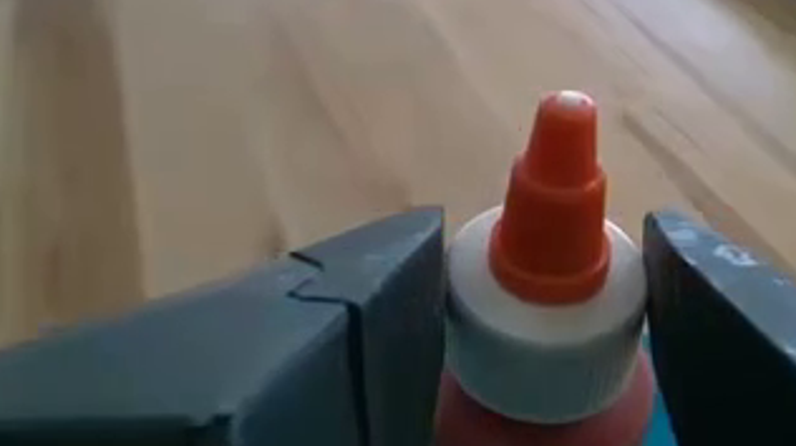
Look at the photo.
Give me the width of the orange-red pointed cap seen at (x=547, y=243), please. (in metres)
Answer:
~0.012 m
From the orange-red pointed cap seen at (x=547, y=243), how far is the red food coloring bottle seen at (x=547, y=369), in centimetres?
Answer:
~1.5 cm
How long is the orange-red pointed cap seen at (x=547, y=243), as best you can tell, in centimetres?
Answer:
~2.6 cm
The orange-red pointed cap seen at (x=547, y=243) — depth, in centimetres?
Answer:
~10.0 cm
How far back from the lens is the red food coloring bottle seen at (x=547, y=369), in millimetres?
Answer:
~99 mm
